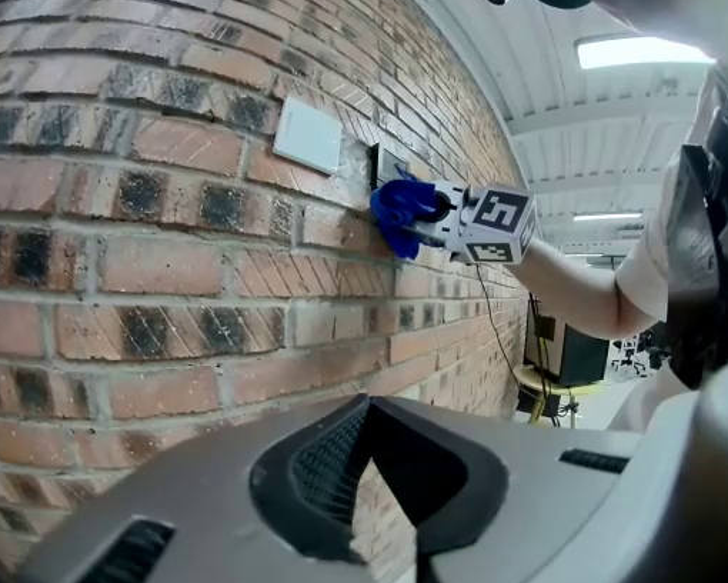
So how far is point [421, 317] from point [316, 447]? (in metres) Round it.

0.40m.

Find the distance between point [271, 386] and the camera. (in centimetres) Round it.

23cm.

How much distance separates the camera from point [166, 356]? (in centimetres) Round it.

15cm.

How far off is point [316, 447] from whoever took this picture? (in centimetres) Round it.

7cm.

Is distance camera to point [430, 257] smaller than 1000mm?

Yes.

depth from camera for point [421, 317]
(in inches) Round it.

17in.

